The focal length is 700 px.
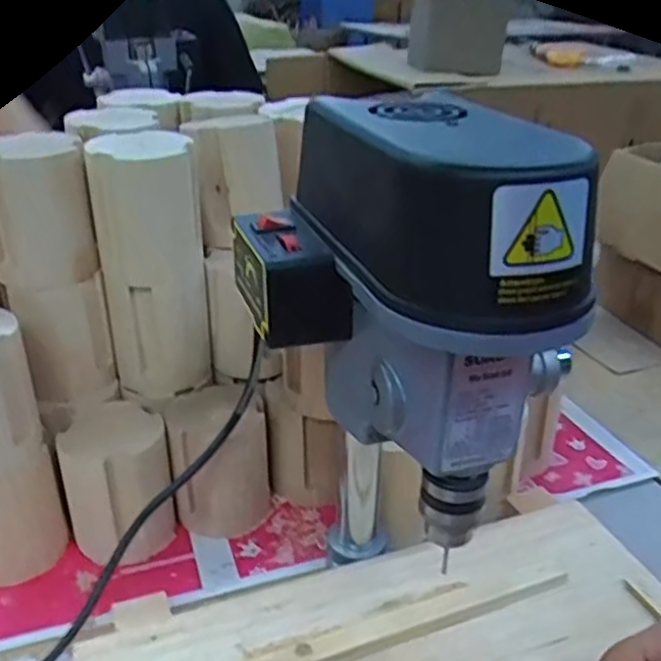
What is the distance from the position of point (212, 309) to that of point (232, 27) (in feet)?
3.121

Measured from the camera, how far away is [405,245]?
272 mm

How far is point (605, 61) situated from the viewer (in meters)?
1.190

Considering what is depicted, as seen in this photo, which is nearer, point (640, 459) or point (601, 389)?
point (640, 459)

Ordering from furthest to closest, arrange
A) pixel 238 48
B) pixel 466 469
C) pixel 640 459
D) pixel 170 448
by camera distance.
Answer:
pixel 238 48, pixel 640 459, pixel 170 448, pixel 466 469

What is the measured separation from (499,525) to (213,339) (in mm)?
280

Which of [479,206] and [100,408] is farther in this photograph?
[100,408]

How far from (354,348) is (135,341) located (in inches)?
10.88

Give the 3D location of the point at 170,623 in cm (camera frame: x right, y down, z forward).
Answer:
(-10.4, 19.1, 45.6)

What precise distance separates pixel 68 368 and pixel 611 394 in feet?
1.777

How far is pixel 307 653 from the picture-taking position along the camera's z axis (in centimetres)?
43.3

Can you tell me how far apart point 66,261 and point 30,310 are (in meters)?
0.048

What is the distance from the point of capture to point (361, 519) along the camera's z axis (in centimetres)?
51.5

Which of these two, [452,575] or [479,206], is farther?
[452,575]

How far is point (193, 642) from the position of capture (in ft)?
1.461

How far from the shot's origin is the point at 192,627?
45.4 centimetres

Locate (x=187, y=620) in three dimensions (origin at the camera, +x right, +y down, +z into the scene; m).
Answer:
(-0.094, 0.190, 0.459)

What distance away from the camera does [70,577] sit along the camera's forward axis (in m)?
0.531

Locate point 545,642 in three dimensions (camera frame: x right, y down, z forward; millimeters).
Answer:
(137, 199, 445)

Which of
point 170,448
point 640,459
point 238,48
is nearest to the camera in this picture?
point 170,448

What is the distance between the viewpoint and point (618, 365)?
793 mm

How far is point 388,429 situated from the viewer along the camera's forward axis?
337mm

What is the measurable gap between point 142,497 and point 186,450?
0.047 metres
